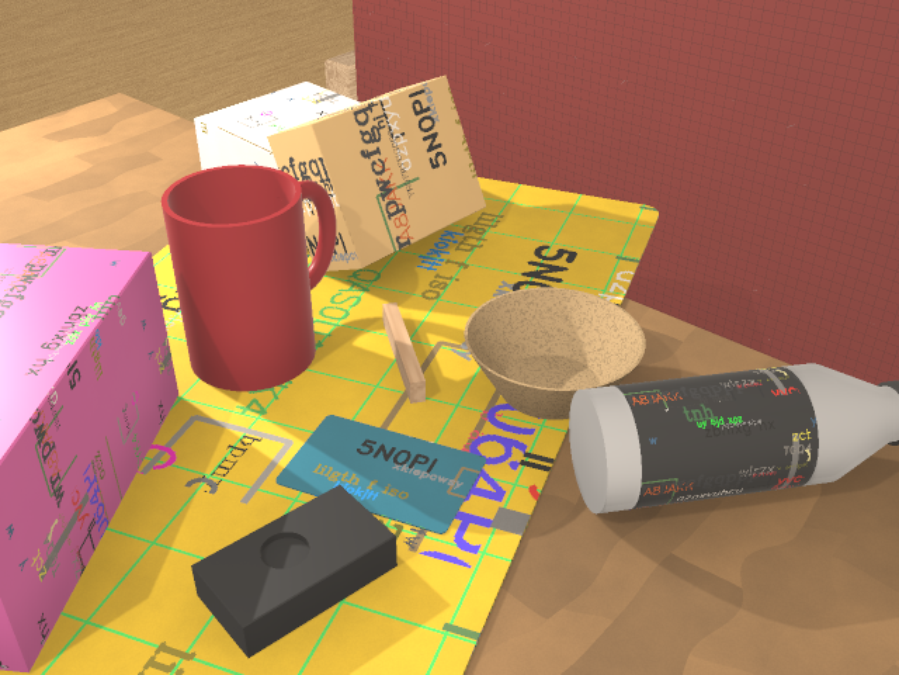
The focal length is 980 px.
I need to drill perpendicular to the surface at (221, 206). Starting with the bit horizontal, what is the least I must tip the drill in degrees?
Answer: 0
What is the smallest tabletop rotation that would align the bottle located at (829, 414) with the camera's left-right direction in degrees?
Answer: 11
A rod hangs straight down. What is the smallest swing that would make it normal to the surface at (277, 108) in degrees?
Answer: 0
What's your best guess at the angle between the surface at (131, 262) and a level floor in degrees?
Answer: 1
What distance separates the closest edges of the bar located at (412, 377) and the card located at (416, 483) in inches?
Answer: 1
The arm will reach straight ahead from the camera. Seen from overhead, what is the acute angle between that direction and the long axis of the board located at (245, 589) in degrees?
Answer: 49
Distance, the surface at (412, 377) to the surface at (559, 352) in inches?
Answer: 3
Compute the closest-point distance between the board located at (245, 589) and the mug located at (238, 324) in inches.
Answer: 4
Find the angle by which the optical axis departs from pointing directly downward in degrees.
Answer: 55
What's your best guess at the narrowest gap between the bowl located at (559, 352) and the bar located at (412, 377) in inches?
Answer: 1
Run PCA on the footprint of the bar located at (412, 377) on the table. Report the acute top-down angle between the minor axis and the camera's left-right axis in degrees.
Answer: 14
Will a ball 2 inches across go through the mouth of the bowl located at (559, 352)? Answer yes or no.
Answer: Yes
